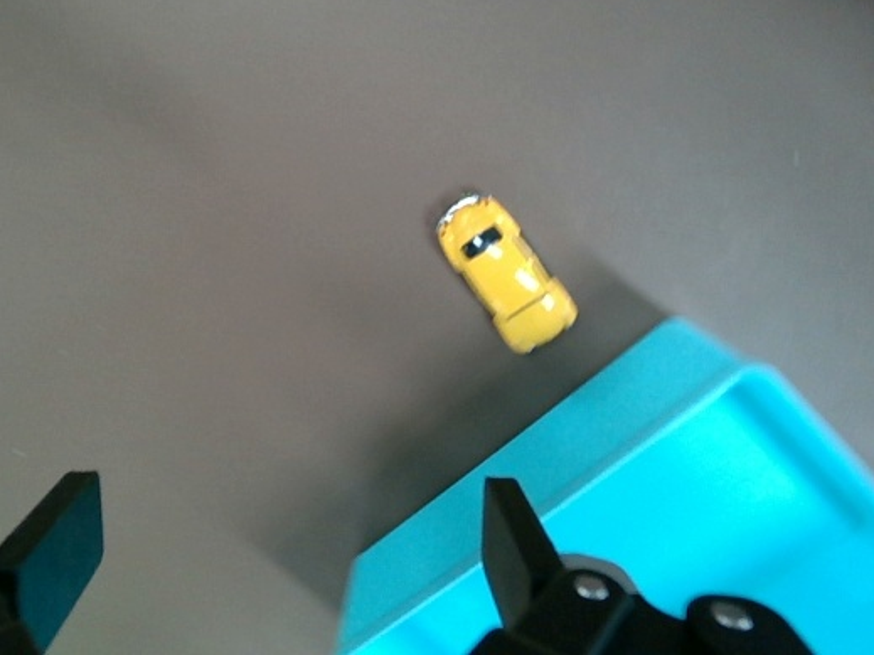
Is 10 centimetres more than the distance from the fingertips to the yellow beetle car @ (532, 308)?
nope
